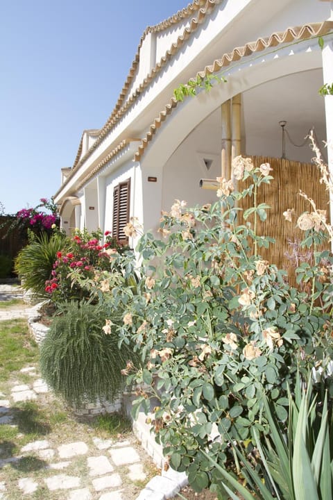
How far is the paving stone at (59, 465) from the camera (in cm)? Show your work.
Edge pixels: (48, 465), (70, 464)
Actual span ≈ 18.2 cm
Span in the image = sqrt((70 - 48)^2 + (465 - 464)^2) = 22 px
Focal length ≈ 400 px
Depth = focal length * actual span / span in the image = 400 * 18.2 / 22 = 330.9 cm
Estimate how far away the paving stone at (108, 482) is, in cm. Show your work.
Edge pixels: (93, 487), (121, 478)
Actual span ≈ 22.7 cm
Span in the image = sqrt((121 - 93)^2 + (487 - 478)^2) = 29 px
Depth = focal length * actual span / span in the image = 400 * 22.7 / 29 = 313.1 cm
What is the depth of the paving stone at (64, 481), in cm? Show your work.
Edge pixels: (45, 483), (80, 480)
Actual span ≈ 27.6 cm
Span in the image = sqrt((80 - 45)^2 + (483 - 480)^2) = 35 px
Depth = focal length * actual span / span in the image = 400 * 27.6 / 35 = 315.4 cm
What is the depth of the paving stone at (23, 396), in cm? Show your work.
Edge pixels: (12, 398), (36, 394)
Actual span ≈ 29.0 cm
Span in the image = sqrt((36 - 12)^2 + (398 - 394)^2) = 24 px
Depth = focal length * actual span / span in the image = 400 * 29.0 / 24 = 483.3 cm
